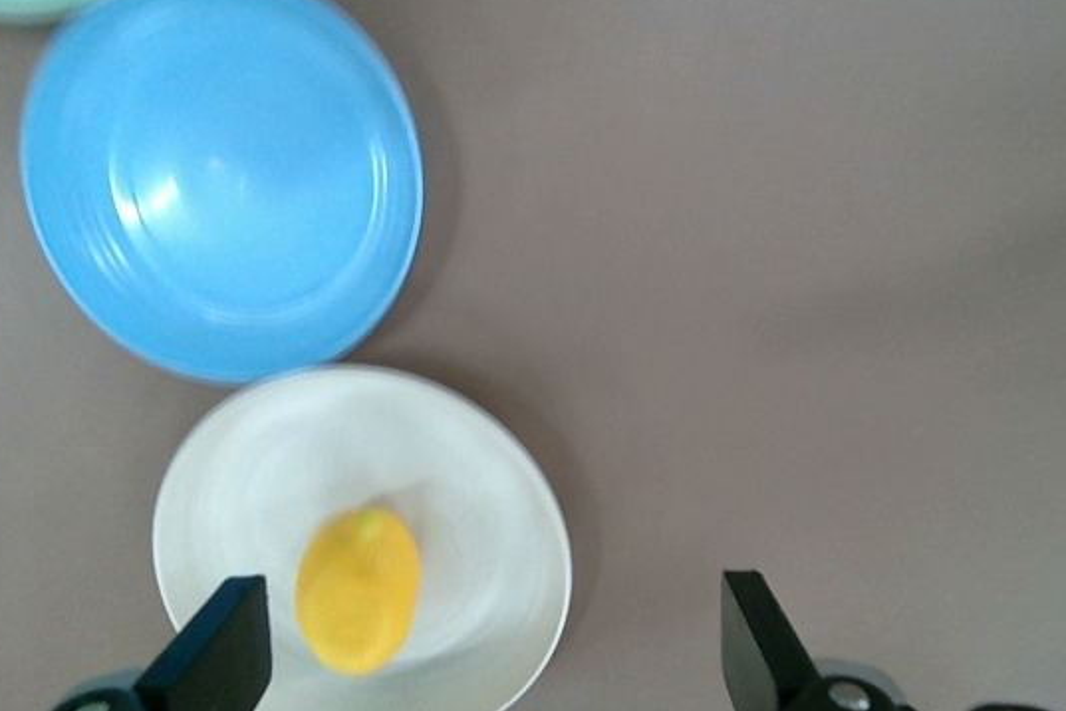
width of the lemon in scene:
61 millimeters.
